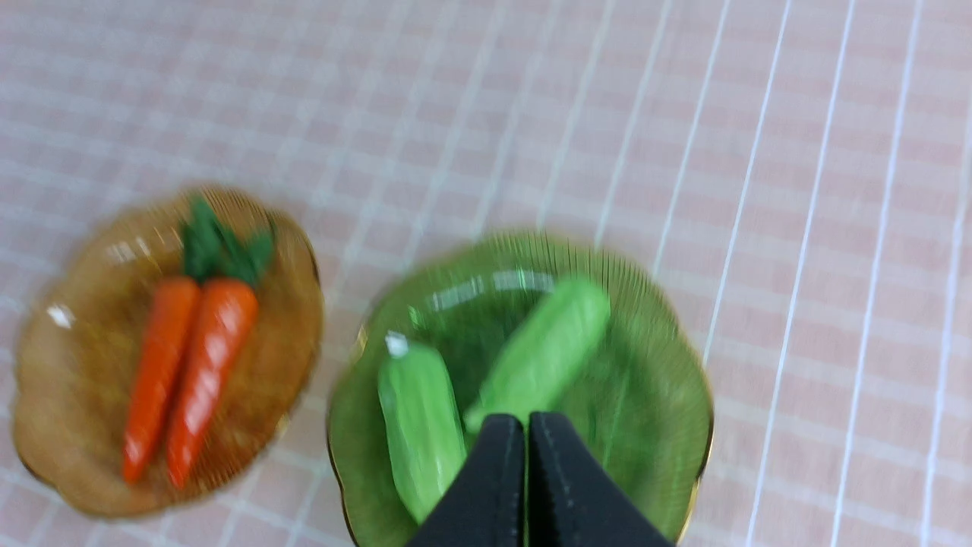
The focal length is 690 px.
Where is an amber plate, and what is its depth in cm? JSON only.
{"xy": [86, 324], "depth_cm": 54.5}
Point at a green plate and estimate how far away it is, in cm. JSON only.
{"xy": [635, 403], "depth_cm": 43.1}
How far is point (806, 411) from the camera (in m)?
0.42
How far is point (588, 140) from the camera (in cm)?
51.1
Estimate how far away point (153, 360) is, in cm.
49.3
